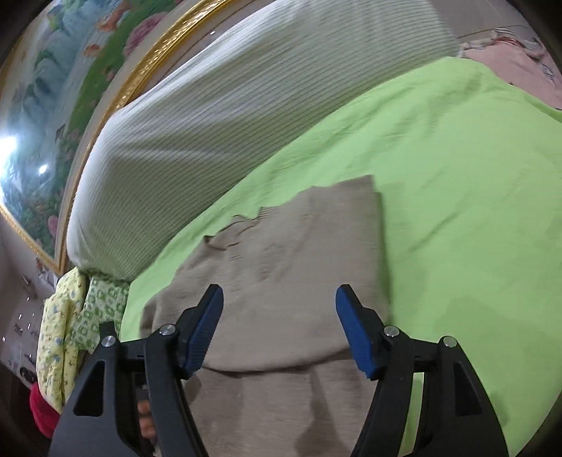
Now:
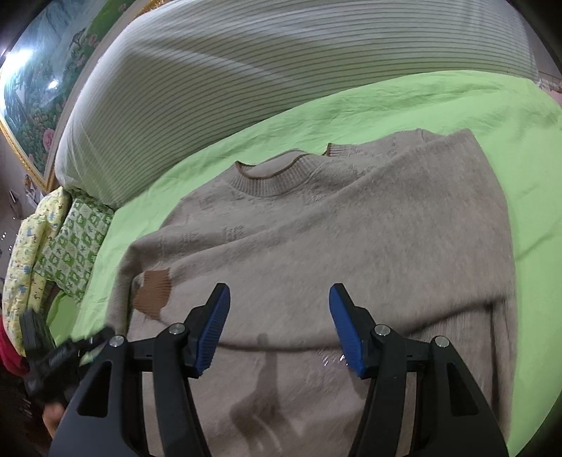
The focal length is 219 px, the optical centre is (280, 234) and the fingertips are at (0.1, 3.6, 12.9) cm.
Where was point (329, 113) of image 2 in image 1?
[271, 174]
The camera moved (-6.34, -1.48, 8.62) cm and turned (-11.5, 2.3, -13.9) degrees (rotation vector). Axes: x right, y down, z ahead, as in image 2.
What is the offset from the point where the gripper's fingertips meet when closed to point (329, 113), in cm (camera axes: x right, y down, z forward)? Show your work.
Same point in image 1: (271, 174)
Lens distortion: too large to triangulate
Depth by eye ≈ 27.2 cm
Right of the camera ≈ 6.9 cm
Down from the camera ≈ -17.2 cm
Offset = (right, down, depth) - fingertips = (6.9, -17.2, 27.2) - (0.1, 3.6, 12.9) = (6.8, -20.8, 14.3) cm
Would the fingertips close on that exact spot? no
